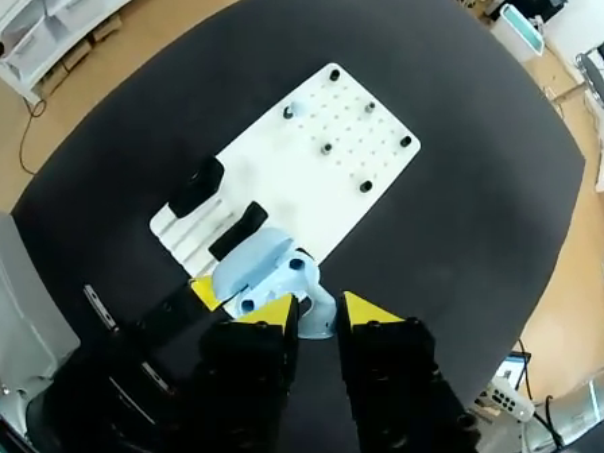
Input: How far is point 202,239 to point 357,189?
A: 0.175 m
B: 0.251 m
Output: A
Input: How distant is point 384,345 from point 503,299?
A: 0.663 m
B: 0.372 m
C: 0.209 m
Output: B
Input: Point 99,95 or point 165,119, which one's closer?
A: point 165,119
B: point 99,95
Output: A
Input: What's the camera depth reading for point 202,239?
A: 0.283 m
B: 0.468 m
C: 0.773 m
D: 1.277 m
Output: A
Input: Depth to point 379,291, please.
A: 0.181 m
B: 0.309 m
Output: B
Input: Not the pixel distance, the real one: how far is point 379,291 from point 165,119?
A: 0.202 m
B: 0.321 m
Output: B
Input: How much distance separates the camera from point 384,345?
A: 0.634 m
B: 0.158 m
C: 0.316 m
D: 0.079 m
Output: D
